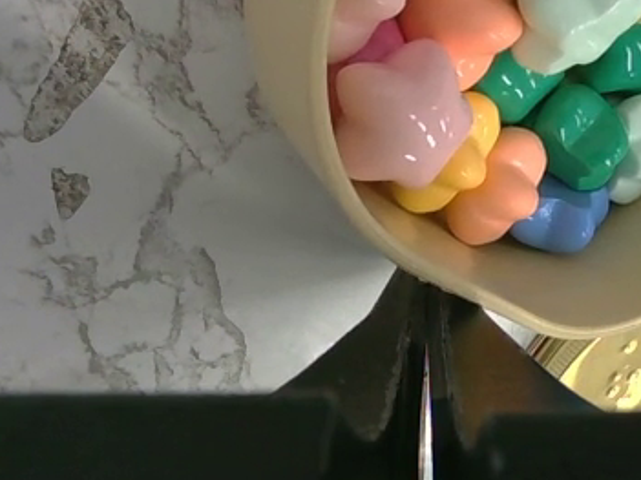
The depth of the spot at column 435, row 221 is 12.9 cm.
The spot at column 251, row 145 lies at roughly 13.3 cm from the camera.
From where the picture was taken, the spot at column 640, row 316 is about 12.3 cm away.
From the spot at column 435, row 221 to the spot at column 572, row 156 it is 2.8 cm.
